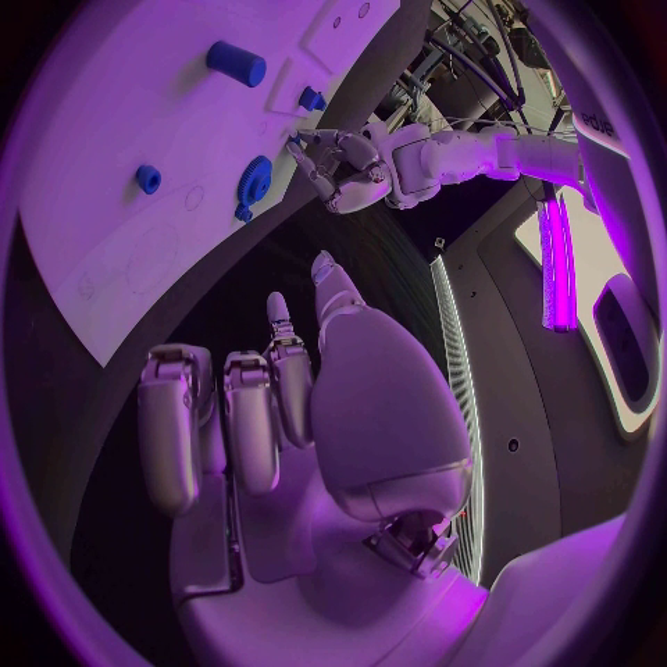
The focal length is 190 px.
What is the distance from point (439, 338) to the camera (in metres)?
1.989

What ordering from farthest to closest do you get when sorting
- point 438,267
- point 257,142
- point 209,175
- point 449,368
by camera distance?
point 438,267 > point 449,368 > point 257,142 > point 209,175

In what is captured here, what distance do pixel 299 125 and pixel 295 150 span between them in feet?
0.122

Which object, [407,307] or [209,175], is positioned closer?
[209,175]

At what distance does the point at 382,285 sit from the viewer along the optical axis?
4.394 ft

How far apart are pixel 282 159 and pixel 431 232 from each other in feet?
9.497

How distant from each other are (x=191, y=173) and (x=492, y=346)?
2.496 meters

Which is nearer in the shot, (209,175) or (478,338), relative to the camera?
(209,175)

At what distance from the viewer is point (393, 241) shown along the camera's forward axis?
1.833 meters

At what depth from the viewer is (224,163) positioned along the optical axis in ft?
0.489

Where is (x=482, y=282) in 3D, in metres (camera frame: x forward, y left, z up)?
(1.941, -2.031, 0.527)

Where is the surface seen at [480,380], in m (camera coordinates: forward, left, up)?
(1.640, -1.664, -0.415)

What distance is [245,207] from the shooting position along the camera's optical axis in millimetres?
231

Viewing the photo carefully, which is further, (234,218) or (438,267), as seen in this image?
(438,267)

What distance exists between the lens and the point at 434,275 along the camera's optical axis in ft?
8.550

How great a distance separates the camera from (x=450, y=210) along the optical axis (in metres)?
2.229

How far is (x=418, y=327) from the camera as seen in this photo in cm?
162.1

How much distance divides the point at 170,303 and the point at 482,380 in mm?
2413

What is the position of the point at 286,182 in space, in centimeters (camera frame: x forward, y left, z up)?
(34.3, 8.7, 25.4)

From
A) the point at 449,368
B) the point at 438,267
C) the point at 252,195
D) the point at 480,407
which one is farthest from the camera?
the point at 438,267

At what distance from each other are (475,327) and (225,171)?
100.63 inches

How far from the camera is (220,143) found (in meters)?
0.125

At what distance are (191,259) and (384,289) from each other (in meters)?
1.296
